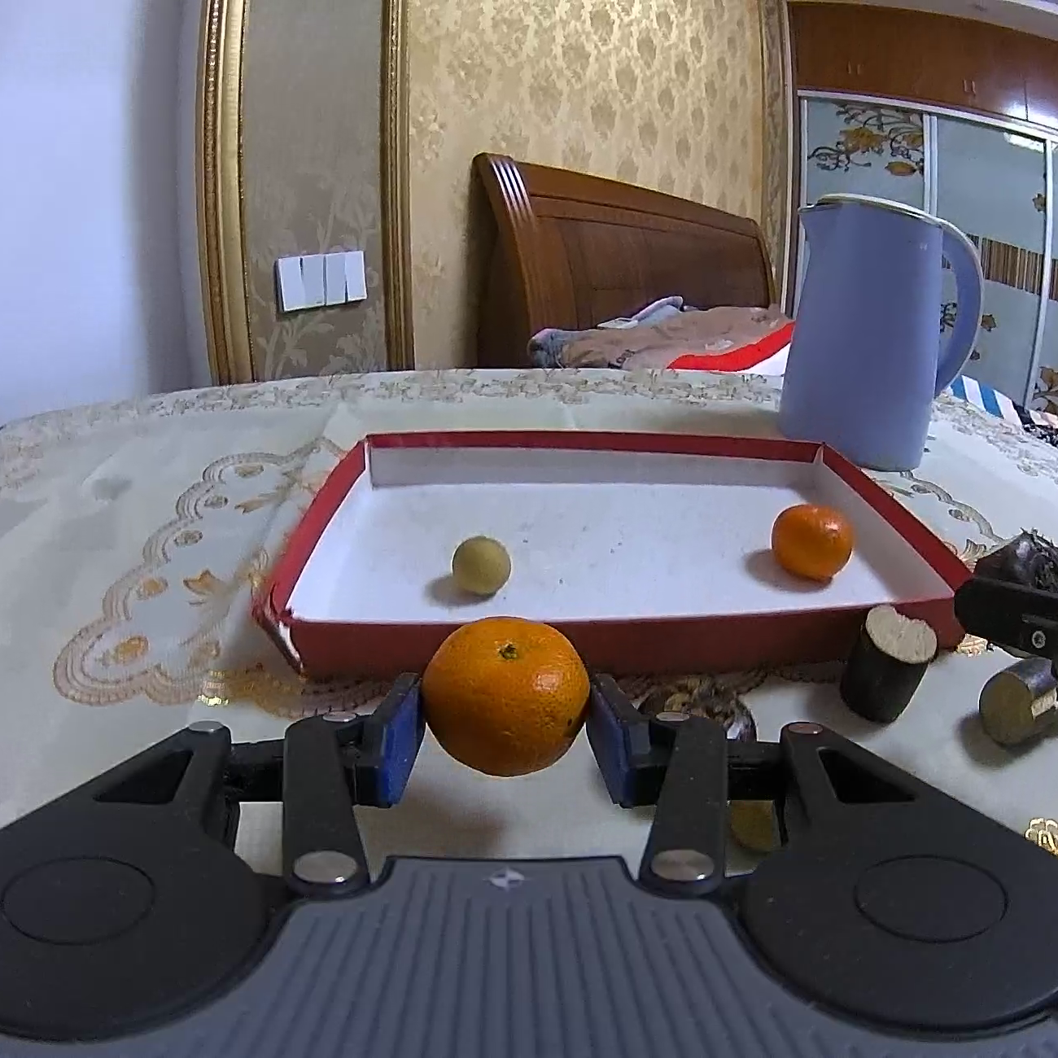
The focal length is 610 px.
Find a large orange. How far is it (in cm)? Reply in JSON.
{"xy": [504, 688], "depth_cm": 13.2}
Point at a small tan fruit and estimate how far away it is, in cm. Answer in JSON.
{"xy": [481, 563], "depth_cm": 27.0}
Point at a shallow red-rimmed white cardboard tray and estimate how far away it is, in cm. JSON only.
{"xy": [635, 541], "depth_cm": 32.4}
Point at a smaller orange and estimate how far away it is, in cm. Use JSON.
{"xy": [811, 541], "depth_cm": 27.9}
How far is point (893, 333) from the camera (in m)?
0.408
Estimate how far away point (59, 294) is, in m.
0.660
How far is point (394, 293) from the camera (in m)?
1.049
